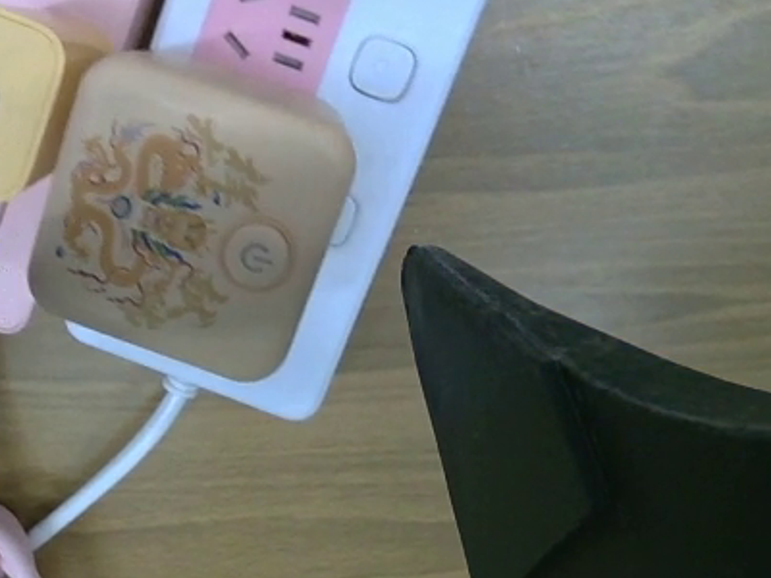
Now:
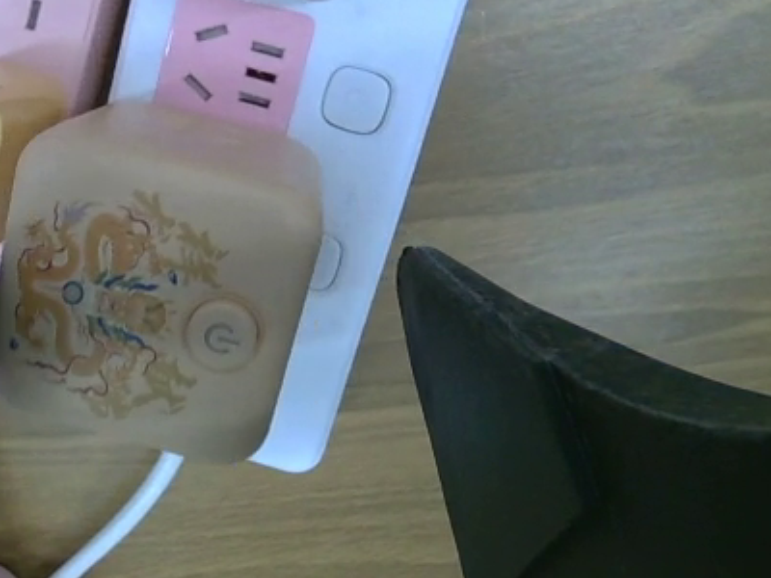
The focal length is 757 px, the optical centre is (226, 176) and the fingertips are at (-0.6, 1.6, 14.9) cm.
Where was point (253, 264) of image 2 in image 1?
[292, 191]
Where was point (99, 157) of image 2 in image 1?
[157, 82]
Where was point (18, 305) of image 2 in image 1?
[68, 215]
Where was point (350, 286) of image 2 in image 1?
[361, 244]
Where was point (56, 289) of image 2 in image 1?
[106, 203]
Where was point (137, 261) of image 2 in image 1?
[185, 180]
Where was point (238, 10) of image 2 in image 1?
out of view
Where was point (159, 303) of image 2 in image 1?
[201, 222]
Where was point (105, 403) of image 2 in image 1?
[139, 314]
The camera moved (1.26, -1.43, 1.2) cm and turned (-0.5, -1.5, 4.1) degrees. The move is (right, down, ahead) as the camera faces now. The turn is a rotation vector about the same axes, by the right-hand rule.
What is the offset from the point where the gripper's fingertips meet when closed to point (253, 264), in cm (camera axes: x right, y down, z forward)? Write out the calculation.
In image 1: (292, 191)
Lens distortion: small
With the camera's turn undone = (292, 191) rotated by (0.5, 1.5, -4.1) degrees = (313, 179)
Shift in y = 179 - 264 = -85 px
Pixels from centre = 179 - 176 = 3 px
Depth = (focal length · move down - pixels from centre · move ahead) / shift = (757 · (-1.43) - 3 · 1.2) / (-85) = (-1082.51 - 3.6) / (-85) = -1086.11 / (-85) = 12.8 cm
Right of the camera = (x - centre x) · depth / focal length = (253 - 226) · 12.8 / 757 = 0.5 cm
Down from the camera = (y - centre y) · depth / focal length = (264 - 176) · 12.8 / 757 = 1.5 cm
From the fingertips = (right, down, depth) - fingertips = (0.5, 1.5, 12.8) - (-0.6, 1.6, 14.9) = (1.1, -0.1, -2.1) cm
Between the fingers? no
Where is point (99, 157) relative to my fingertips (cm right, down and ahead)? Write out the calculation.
In image 1: (157, 82)
Lens distortion: small
With the camera's turn undone = (157, 82) rotated by (0.5, 1.5, -4.1) degrees = (170, 80)
Shift in y = 80 - 157 = -77 px
Pixels from centre = 80 - 176 = -96 px
Depth = (focal length · move down - pixels from centre · move ahead) / shift = (757 · (-1.43) - (-96) · 1.2) / (-77) = (-1082.51 - (-115.2)) / (-77) = -967.31 / (-77) = 12.6 cm
Right of the camera = (x - centre x) · depth / focal length = (99 - 226) · 12.6 / 757 = -2.1 cm
Down from the camera = (y - centre y) · depth / focal length = (157 - 176) · 12.6 / 757 = -0.3 cm
From the fingertips = (right, down, depth) - fingertips = (-2.1, -0.3, 12.6) - (-0.6, 1.6, 14.9) = (-1.5, -1.9, -2.3) cm
Between the fingers? no
